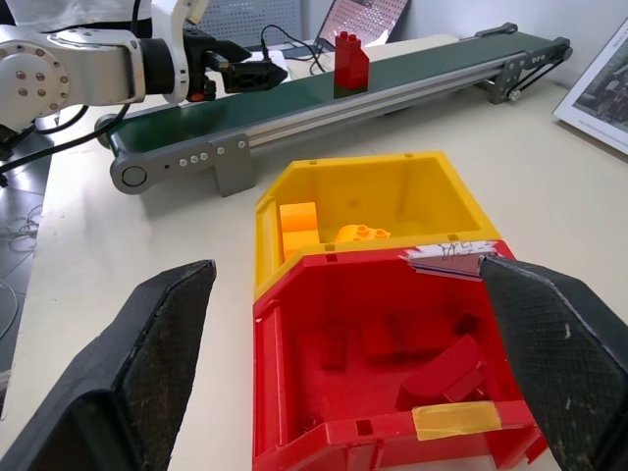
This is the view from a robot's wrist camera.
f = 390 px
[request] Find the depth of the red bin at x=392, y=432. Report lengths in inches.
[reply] 7.0 inches
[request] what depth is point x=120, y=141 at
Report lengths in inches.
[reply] 15.2 inches
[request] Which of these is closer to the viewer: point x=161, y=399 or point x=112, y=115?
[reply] Point x=161, y=399
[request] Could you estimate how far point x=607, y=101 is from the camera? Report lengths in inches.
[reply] 20.2 inches
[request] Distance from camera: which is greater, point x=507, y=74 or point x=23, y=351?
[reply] Point x=507, y=74
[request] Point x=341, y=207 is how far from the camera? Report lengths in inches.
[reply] 15.0 inches
